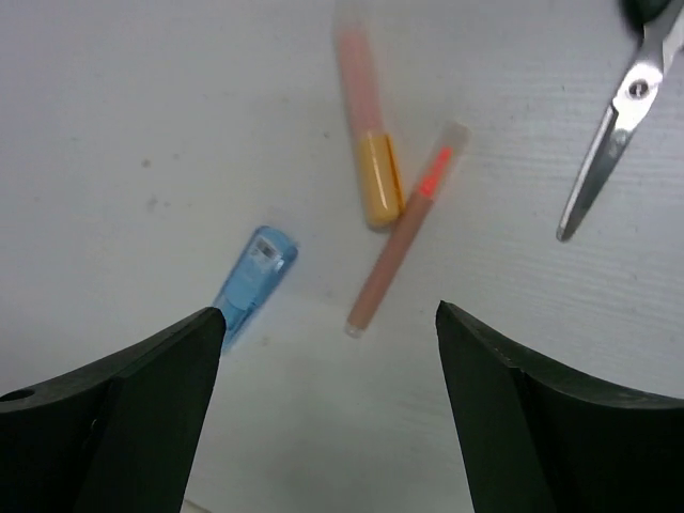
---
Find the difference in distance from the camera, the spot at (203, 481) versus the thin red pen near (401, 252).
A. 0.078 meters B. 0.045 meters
B
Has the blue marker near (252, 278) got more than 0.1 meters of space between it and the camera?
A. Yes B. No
A
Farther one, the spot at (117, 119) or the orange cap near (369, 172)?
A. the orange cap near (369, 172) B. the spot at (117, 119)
B
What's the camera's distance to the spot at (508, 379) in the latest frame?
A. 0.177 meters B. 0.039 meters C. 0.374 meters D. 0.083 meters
D
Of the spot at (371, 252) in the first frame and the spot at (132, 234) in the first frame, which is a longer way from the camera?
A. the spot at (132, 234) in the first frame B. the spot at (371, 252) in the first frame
A
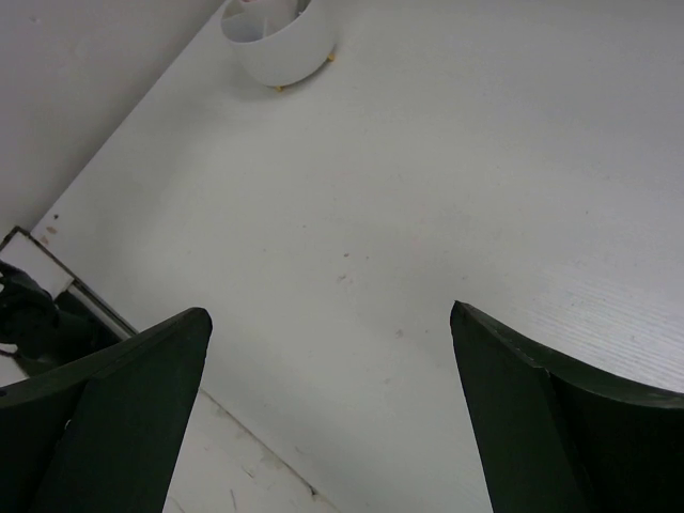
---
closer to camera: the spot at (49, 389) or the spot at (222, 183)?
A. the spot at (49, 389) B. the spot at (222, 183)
A
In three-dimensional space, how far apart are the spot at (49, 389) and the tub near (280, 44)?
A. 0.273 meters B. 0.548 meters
B
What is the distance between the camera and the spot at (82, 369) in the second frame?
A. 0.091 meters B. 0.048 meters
A
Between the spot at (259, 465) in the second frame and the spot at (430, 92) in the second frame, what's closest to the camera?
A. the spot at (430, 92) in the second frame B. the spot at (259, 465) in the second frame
B
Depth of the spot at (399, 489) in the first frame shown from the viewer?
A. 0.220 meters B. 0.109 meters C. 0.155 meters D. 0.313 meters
A
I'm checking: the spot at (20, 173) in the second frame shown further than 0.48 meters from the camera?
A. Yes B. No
A
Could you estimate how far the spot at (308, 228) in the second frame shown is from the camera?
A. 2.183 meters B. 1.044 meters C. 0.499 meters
C
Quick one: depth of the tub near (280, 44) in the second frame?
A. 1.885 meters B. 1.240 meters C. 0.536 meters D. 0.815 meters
C
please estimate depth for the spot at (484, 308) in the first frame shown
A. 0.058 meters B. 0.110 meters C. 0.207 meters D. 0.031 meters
C
